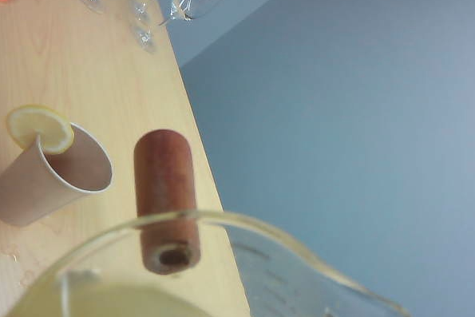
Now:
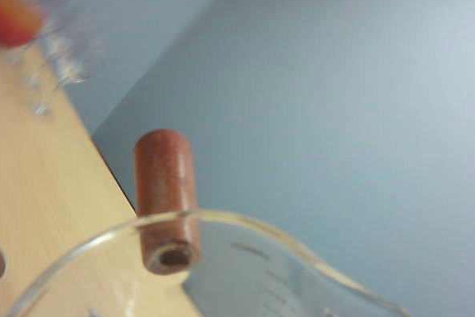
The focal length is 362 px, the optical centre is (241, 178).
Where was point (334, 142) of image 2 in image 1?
[412, 144]
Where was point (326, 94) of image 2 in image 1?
[419, 92]
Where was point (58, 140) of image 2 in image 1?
[155, 73]
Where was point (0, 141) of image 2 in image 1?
[107, 61]
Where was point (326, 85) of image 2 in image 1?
[422, 82]
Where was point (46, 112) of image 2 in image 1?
[149, 42]
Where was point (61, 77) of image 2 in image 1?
[169, 12]
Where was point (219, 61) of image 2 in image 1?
[313, 32]
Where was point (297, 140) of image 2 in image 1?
[373, 132]
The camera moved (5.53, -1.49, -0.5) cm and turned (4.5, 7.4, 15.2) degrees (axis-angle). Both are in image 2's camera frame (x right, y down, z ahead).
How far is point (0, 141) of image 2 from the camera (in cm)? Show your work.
In image 1: (107, 61)
Lens distortion: small
Without the rotation = (107, 61) rotated by (-4.5, -7.4, -15.2) degrees = (30, 132)
Shift in x = 30 − 0 = 30 px
Pixels from centre = 30 − 241 = -211 px
Depth = (focal length × move right − pixels from centre × move ahead) / shift = (362 × 5.53 − (-211) × (-0.5)) / 30 = (2001.86 − 105.5) / 30 = 1896.36 / 30 = 63.2 cm
